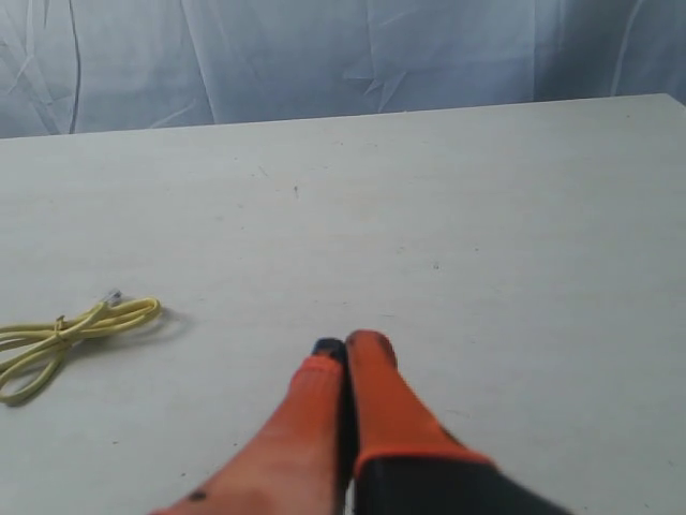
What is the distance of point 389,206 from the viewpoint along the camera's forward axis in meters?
0.489

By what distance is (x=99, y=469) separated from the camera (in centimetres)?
29.5

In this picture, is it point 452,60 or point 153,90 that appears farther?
point 153,90

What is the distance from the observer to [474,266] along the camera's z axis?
15.98 inches

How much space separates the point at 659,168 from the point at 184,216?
0.449 metres

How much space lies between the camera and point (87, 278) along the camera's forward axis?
44.0 centimetres

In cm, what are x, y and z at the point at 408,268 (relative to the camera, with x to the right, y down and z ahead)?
(5.2, 2.6, 41.1)

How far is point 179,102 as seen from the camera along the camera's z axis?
2.615 feet

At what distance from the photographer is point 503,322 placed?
0.357 meters

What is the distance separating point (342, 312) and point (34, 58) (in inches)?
26.88

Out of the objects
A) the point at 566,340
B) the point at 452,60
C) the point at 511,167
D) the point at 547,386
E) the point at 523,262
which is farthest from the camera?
the point at 452,60

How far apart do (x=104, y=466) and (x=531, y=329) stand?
0.886ft

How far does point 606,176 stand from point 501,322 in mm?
226

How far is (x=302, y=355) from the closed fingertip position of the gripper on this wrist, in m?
0.234

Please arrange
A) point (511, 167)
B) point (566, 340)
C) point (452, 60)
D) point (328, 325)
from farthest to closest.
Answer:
point (452, 60) → point (511, 167) → point (328, 325) → point (566, 340)

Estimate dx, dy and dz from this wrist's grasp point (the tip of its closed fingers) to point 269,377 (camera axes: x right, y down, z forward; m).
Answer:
(-0.047, 0.056, 0.217)

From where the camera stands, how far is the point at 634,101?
62.4 cm

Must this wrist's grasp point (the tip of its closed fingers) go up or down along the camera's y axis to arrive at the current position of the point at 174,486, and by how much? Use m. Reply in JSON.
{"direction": "down", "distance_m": 0.099}

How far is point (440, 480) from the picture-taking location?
6.5 centimetres

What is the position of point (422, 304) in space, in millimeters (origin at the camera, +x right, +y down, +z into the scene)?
(58, 49, 378)

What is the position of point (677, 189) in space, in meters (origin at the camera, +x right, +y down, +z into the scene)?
(0.294, -0.041, 0.466)

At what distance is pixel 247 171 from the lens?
0.574m

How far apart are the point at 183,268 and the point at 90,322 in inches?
3.66

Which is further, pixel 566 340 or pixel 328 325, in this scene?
pixel 328 325

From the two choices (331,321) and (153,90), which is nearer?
(331,321)

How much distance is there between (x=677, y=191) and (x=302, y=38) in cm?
49.2

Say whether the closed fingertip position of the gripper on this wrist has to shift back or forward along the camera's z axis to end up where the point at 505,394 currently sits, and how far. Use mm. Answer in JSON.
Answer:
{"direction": "forward", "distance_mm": 190}
